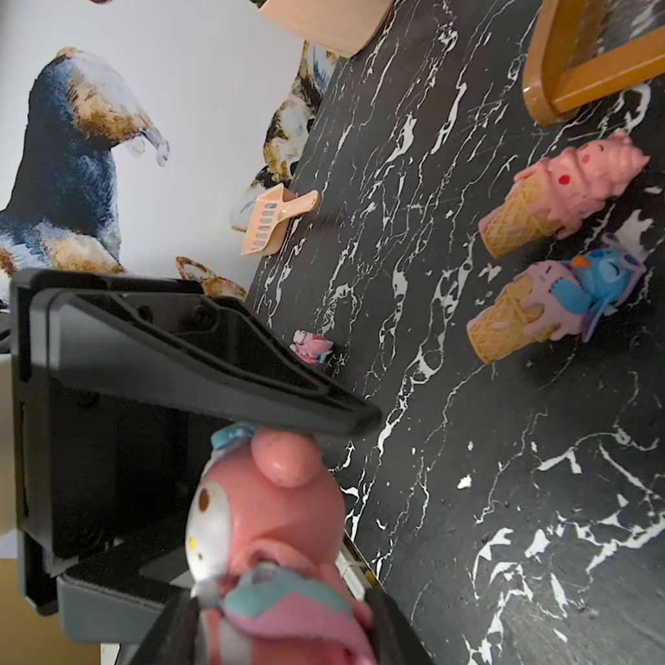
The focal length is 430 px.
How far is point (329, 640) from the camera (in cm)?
7.5
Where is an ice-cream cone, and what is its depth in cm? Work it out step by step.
Location: (514, 225)
Edges: (509, 194), (528, 241)
Apparent size = √((528 - 509)² + (241 - 194)²) = 51 px
Actual size ≈ 2.6 cm
Distance from the camera = focal length · actual size / apparent size = 430 · 2.6 / 51 = 21.9 cm
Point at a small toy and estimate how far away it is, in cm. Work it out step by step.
Location: (561, 190)
Edges: (541, 159), (580, 224)
Apparent size = √((580 - 541)² + (224 - 159)²) = 76 px
Actual size ≈ 3.6 cm
Distance from the camera = focal length · actual size / apparent size = 430 · 3.6 / 76 = 20.4 cm
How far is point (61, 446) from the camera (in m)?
0.11
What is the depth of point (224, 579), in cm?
8.6
